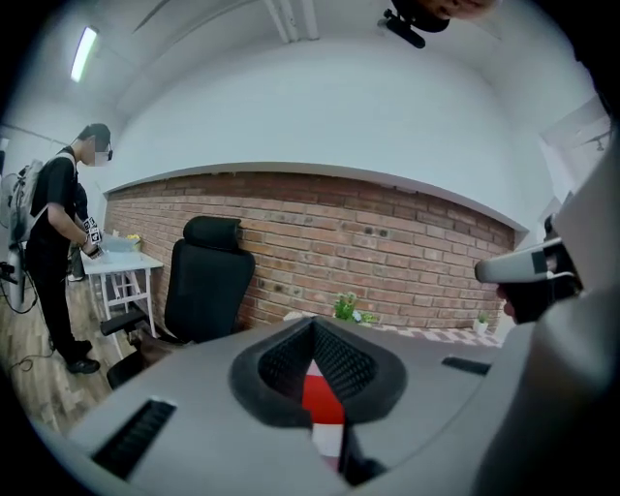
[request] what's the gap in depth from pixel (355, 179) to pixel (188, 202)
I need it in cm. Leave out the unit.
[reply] 15.3
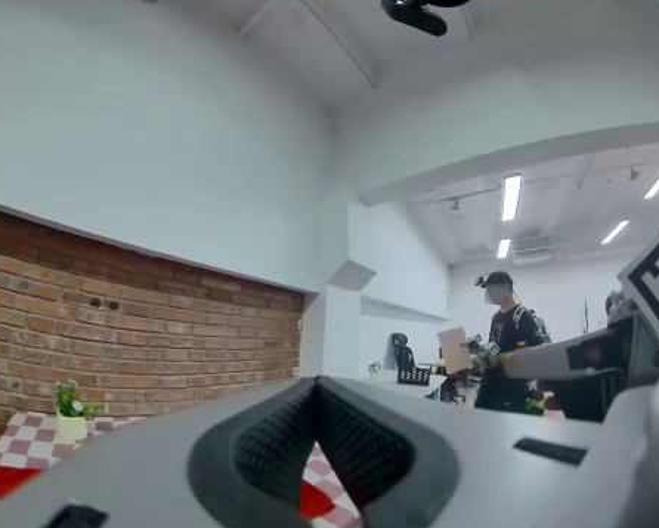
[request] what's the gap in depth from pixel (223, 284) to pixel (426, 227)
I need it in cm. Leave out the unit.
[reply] 292.4
